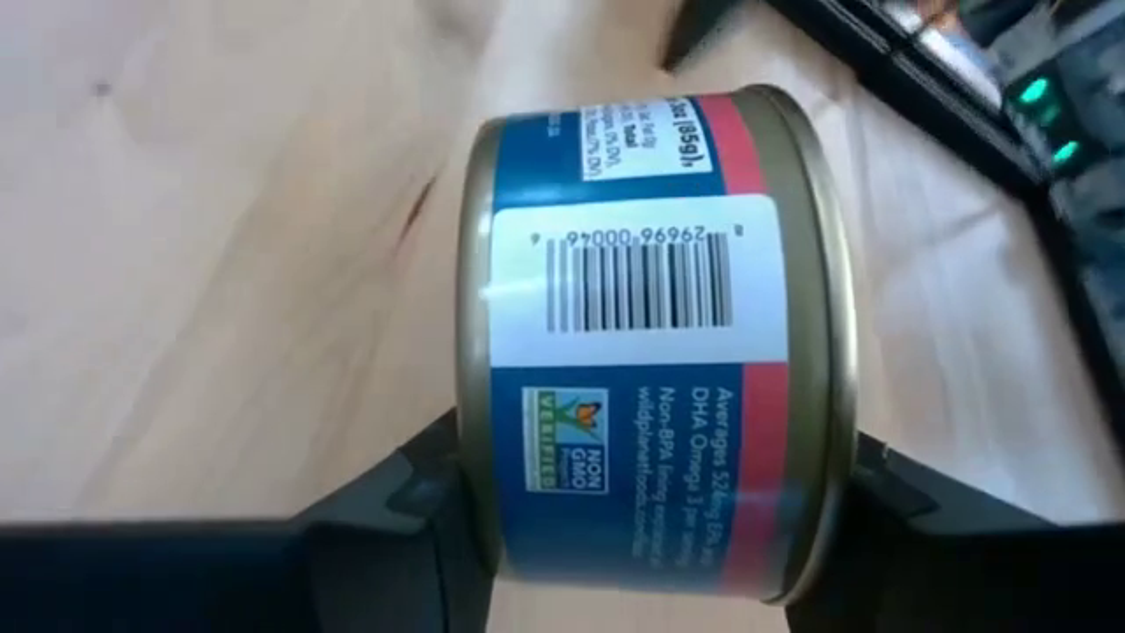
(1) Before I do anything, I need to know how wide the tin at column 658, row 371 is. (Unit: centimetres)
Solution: 4.7cm or so.
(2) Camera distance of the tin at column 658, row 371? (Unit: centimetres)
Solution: That's 6.7cm.
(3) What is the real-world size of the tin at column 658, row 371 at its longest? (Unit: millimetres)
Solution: around 70mm
